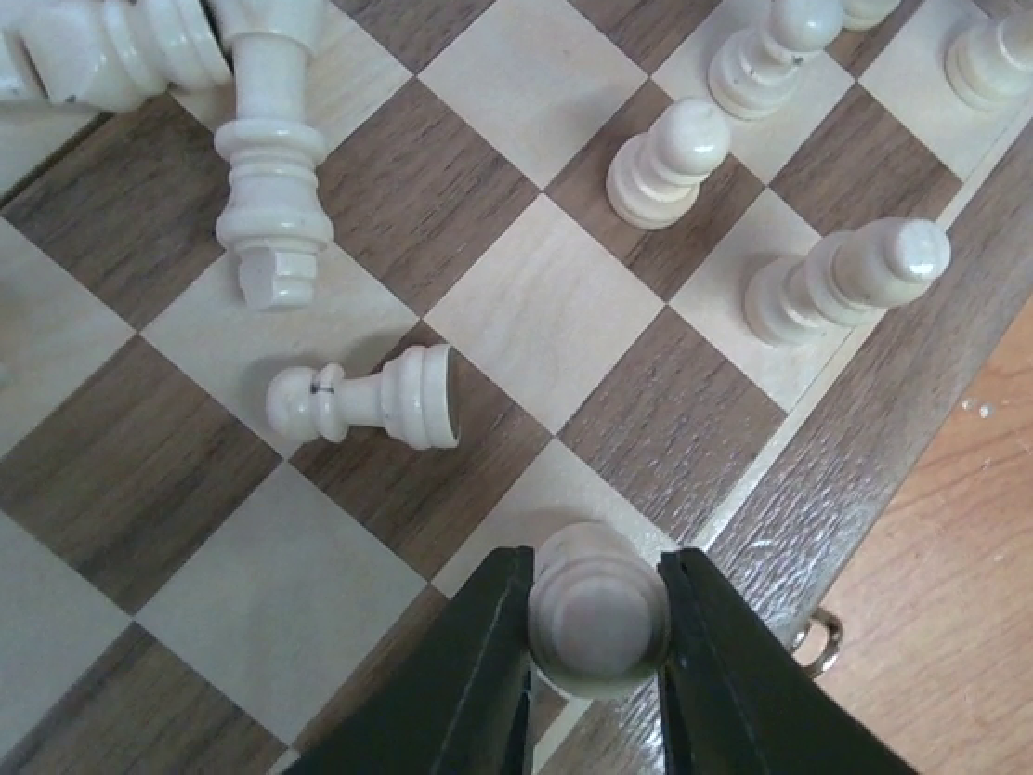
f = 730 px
How far from the small brown-and-cream checked wooden board near <216, 584> is the pale pawn near <658, 170> in millimeters?
Answer: Around 92 mm.
Would you mind estimating how wide the pale pawn near <658, 170> is in millimeters?
Answer: Just about 12 mm.
What's the depth to the pale pawn near <658, 170> in millimeters?
Answer: Looks like 112 mm.
How far away does the small brown-and-cream checked wooden board sit from the point where this was shot in millimeters?
Answer: Roughly 109 mm.
